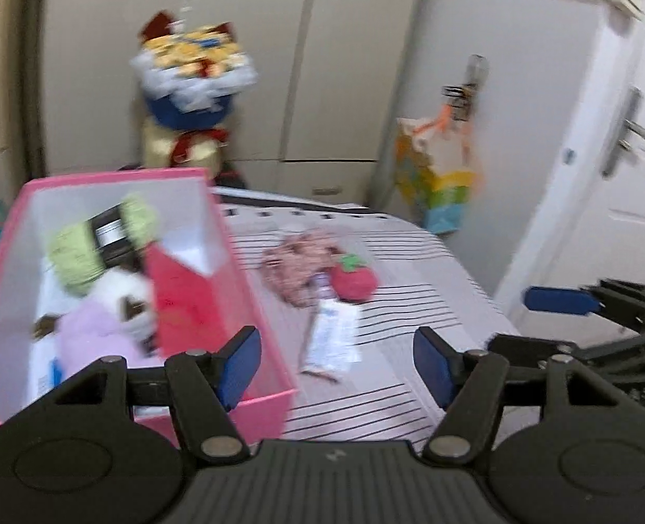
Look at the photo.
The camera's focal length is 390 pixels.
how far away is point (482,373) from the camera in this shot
Close to 90 millimetres.
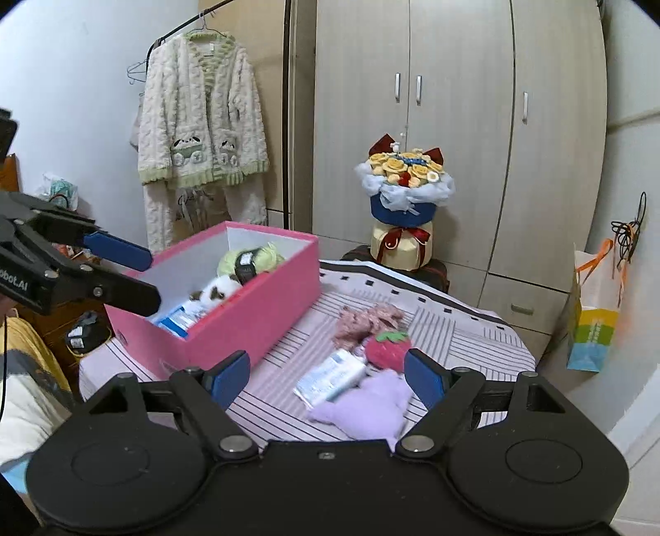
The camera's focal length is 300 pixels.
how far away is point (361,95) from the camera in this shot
Close to 909 millimetres.
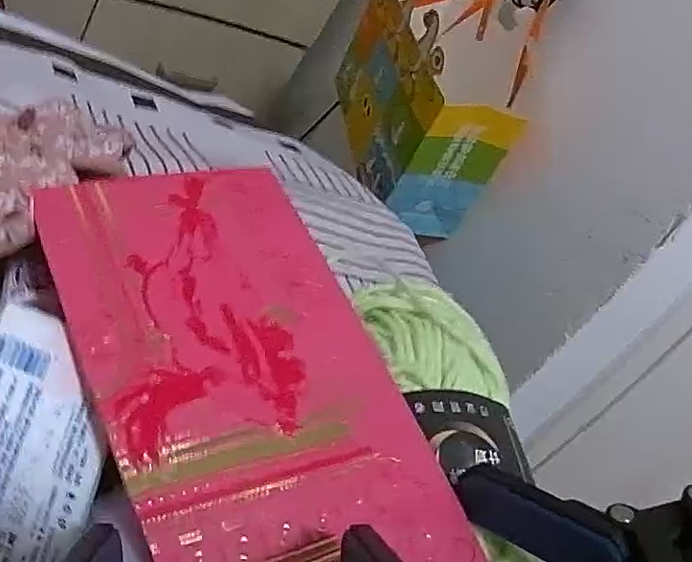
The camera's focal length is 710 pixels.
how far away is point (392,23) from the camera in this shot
Close to 738 millimetres.
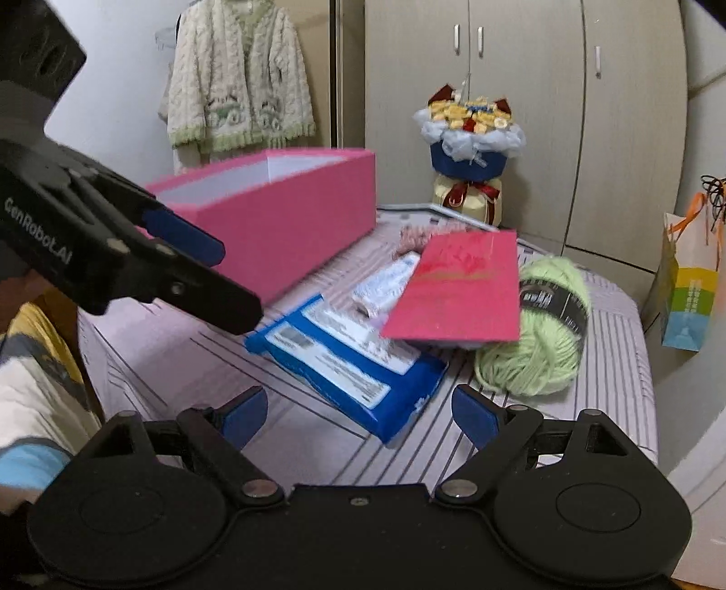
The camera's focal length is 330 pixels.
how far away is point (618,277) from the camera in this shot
Close to 834 millimetres.
